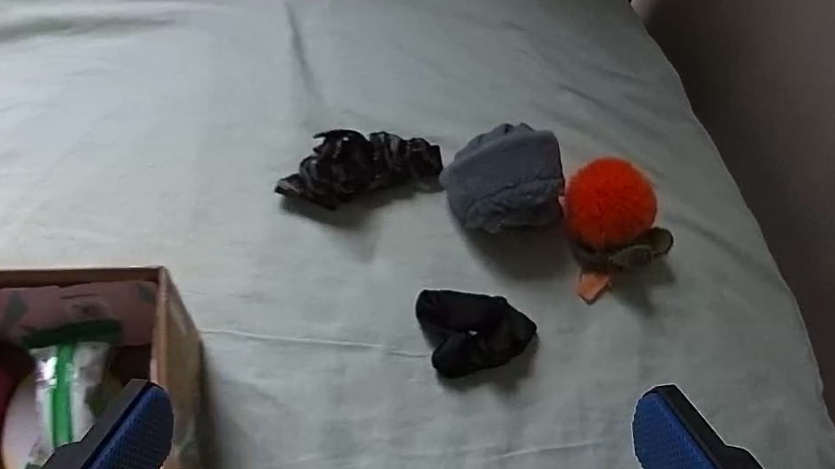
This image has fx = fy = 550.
In this photo, which edge of the black scrunchie at (476, 330) faces toward the orange pom-pom at (611, 205): left or right?
(A) right (B) left

(A)

A tray lid slides in from the camera's right side. Which is hidden last: the orange pom-pom at (611, 205) or the black scrunchie at (476, 330)?
(A) the orange pom-pom (B) the black scrunchie

(B)

